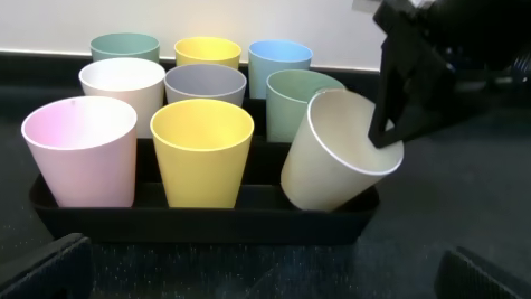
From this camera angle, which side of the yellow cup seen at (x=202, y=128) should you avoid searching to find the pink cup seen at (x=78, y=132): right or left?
right

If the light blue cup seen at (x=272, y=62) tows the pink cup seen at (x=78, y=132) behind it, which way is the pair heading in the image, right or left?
right

